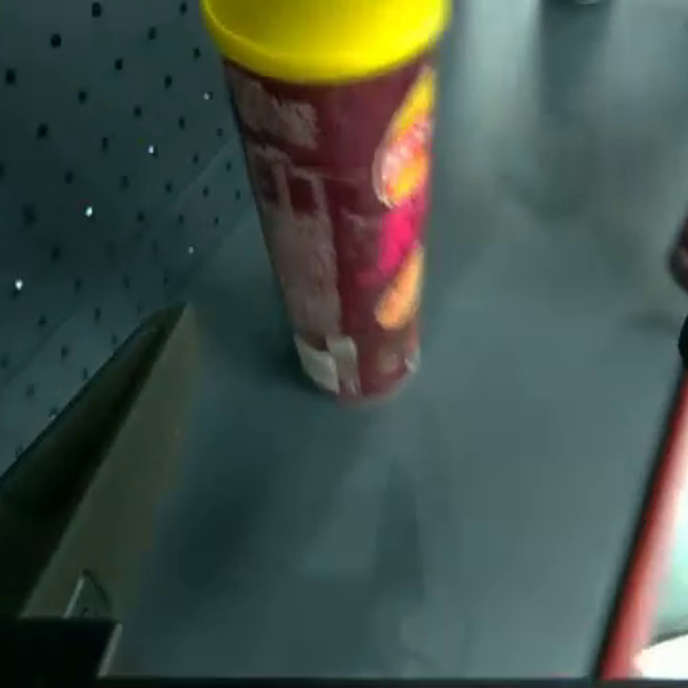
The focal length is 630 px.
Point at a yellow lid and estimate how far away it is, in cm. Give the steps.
Pixel: (306, 41)
Opposite edges: (216, 41), (434, 41)
Apparent size = 434 − 216 = 218 px
True size ≈ 6.0 cm
Depth = focal length × true size / apparent size = 630 × 6.0 / 218 = 17.3 cm
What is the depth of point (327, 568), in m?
0.289
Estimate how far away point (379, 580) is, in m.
0.287
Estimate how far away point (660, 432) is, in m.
0.326
